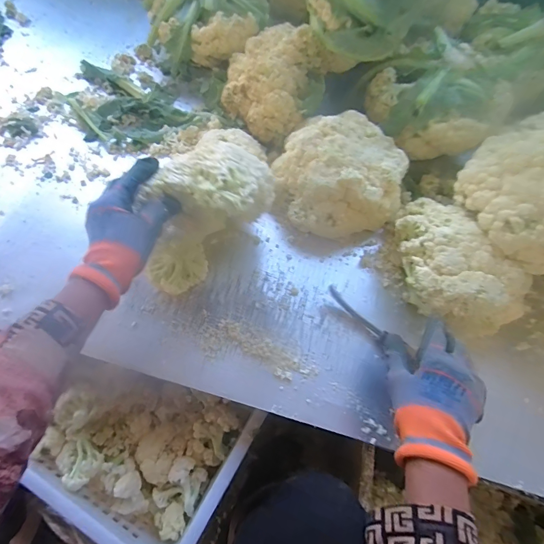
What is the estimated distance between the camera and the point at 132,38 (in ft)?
2.154

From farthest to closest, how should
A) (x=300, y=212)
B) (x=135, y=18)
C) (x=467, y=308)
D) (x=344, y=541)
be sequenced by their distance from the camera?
1. (x=135, y=18)
2. (x=300, y=212)
3. (x=467, y=308)
4. (x=344, y=541)

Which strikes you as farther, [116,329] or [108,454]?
[108,454]

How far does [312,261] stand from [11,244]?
1.402 ft

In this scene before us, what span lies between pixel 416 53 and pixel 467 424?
49.2 cm

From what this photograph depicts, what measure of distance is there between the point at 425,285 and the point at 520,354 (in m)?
0.162

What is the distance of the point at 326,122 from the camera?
0.489 metres

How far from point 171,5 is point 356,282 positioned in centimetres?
51.8

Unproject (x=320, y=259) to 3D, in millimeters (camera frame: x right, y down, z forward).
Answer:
(68, -20, 537)

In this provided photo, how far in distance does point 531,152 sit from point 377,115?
7.90 inches

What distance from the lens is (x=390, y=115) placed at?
1.764ft

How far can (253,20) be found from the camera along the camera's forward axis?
562 millimetres

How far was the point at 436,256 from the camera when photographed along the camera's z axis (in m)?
0.467

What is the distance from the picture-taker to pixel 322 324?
50.1 cm

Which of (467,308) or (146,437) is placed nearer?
(467,308)

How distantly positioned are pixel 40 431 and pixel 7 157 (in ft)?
1.496

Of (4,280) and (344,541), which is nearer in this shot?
(344,541)

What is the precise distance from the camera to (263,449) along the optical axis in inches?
28.34

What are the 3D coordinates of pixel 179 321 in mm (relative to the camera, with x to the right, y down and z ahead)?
(-124, 64, 476)

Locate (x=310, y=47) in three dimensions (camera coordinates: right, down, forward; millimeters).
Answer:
(53, -320, 509)

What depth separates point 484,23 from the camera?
60.5cm

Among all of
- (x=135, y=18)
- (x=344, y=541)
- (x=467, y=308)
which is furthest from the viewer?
(x=135, y=18)

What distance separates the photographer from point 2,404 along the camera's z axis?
0.826 ft
